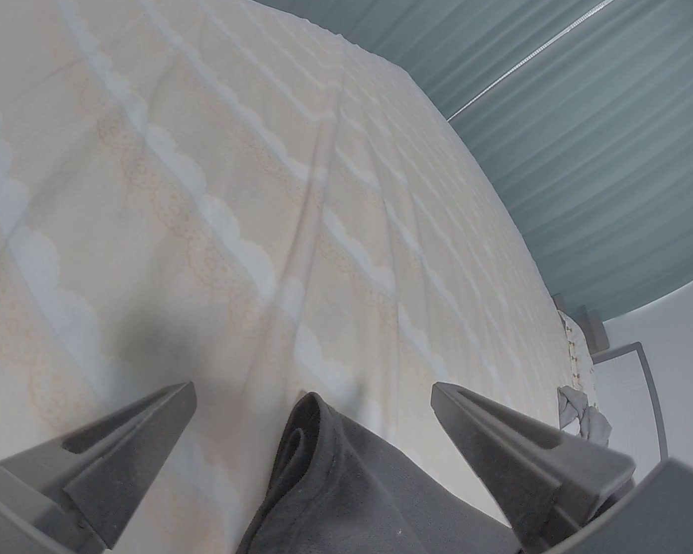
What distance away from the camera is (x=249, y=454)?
3.30 inches

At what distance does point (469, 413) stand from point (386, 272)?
122 millimetres

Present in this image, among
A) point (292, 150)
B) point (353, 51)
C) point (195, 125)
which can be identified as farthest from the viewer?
point (353, 51)

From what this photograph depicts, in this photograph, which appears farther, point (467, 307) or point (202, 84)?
point (467, 307)

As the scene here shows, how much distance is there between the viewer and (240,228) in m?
0.12

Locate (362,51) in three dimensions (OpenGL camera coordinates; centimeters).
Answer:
(6.2, 59.2, -54.3)

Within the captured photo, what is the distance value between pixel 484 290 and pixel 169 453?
0.37 meters

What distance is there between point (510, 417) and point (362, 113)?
343mm

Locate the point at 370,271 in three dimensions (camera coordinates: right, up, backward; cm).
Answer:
(1.7, 0.4, -17.6)

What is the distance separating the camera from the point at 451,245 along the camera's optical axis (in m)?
0.31

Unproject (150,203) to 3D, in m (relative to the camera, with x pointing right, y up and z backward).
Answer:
(-0.084, 0.032, -0.090)

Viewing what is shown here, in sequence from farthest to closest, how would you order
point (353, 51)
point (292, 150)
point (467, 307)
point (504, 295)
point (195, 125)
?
point (353, 51)
point (504, 295)
point (467, 307)
point (292, 150)
point (195, 125)

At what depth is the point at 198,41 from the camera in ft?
0.49

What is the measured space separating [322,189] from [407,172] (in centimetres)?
17.7

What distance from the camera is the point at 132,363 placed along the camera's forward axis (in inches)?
2.66

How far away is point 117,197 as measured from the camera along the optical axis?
7.9 centimetres

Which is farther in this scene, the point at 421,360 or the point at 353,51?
the point at 353,51

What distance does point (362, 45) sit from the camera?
1.16 meters

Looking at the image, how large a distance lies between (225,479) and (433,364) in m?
0.16

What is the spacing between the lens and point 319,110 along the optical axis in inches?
8.88

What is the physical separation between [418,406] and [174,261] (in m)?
0.17

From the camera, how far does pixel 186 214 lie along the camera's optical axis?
0.10 meters

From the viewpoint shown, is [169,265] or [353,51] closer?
[169,265]
